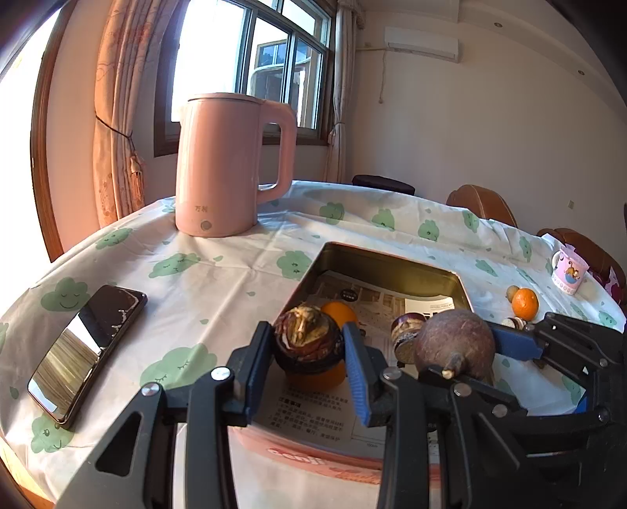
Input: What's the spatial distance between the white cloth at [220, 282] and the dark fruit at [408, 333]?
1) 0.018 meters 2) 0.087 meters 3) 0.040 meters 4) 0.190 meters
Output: 4
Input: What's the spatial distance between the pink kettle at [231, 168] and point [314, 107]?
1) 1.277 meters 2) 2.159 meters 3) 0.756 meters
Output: 2
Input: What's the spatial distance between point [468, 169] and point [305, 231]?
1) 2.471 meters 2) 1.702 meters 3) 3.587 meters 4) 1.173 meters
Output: 1
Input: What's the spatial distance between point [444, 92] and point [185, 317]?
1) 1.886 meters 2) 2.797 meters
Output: 2
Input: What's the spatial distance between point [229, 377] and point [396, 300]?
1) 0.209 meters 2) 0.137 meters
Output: 1
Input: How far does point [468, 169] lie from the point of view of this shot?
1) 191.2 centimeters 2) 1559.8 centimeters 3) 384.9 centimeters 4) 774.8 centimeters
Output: 1
